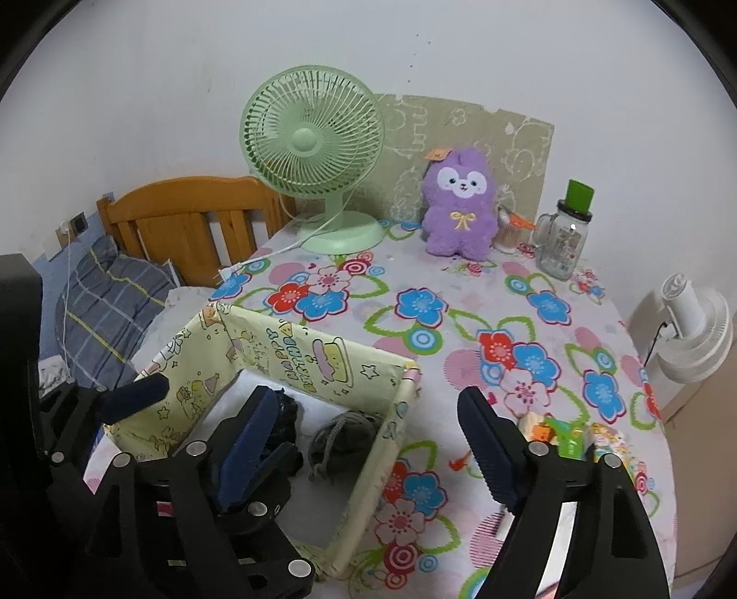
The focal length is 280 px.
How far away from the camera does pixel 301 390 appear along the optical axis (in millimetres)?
258

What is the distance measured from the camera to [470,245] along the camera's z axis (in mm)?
465

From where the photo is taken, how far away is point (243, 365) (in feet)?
0.925

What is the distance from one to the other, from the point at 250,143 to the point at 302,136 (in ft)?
0.324

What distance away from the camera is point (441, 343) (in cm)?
33.6

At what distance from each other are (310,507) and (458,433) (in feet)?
0.499

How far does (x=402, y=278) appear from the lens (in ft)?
1.448

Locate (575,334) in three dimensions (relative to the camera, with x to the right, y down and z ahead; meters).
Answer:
(0.314, 0.028, 0.342)

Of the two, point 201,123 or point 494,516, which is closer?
point 494,516

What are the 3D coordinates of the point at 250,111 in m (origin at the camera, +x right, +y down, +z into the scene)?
(-0.169, -0.299, 0.312)

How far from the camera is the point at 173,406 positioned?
0.200 metres

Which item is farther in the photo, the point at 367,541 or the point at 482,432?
the point at 367,541

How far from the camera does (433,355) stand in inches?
12.65

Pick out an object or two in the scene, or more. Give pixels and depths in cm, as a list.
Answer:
- flower-print tablecloth (461, 332): 34.9 cm
- green lid (580, 196): 35.4 cm
- mint-green desk fan (318, 152): 34.3 cm
- yellow bow (463, 220): 45.1 cm

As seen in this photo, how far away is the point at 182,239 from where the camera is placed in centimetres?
75.1

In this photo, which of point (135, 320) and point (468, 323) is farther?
point (135, 320)

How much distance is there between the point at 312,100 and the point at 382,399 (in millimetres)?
376

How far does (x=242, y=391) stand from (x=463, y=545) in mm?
258
